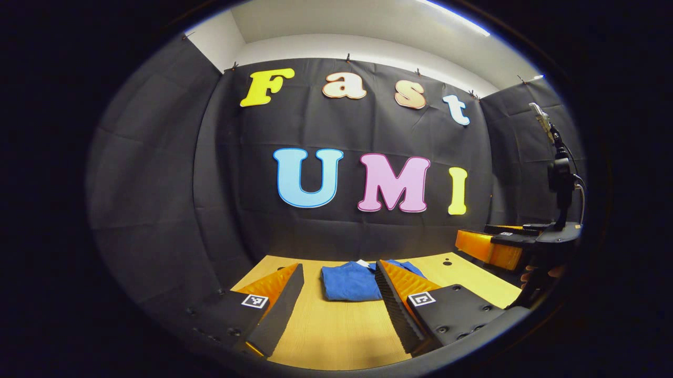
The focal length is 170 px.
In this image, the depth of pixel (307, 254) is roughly 82.3 centimeters.
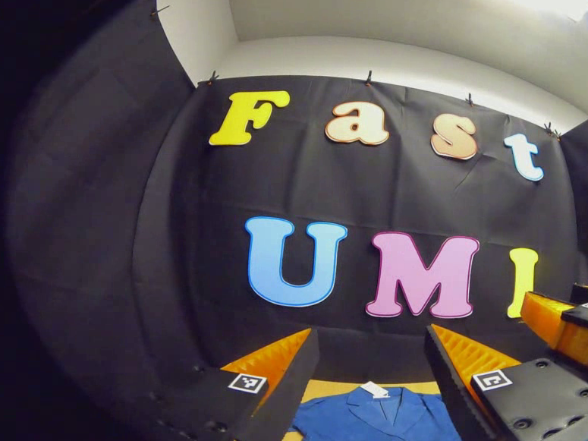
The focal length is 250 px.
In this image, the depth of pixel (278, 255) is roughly 75.4 centimeters.
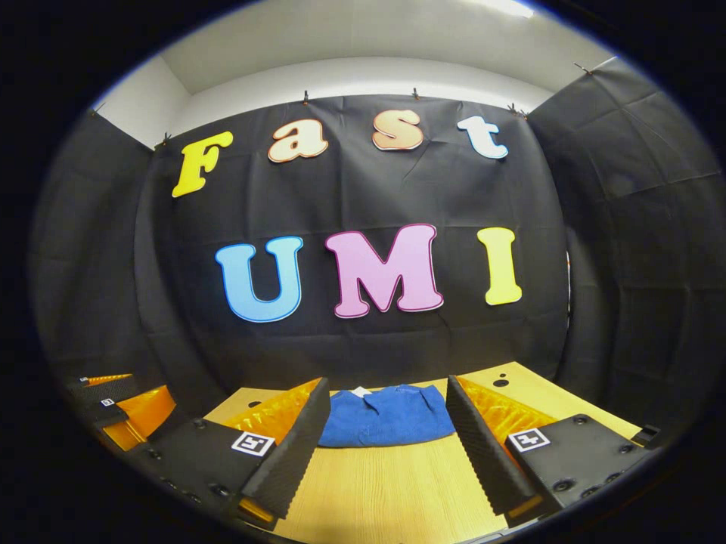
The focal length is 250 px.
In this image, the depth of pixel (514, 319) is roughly 78.2 centimeters.
